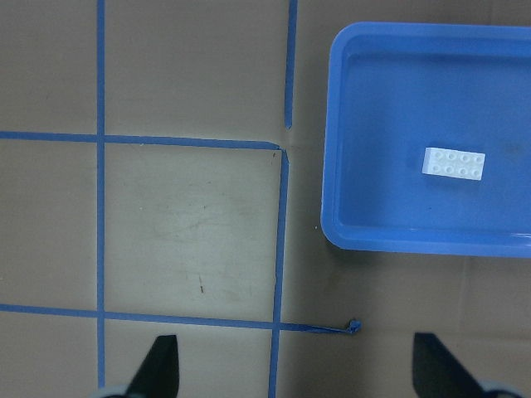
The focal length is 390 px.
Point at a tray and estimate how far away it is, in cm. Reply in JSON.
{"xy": [413, 87], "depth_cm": 46.2}
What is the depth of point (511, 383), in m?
0.508
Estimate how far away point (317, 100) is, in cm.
47.3
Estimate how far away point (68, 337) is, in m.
0.540
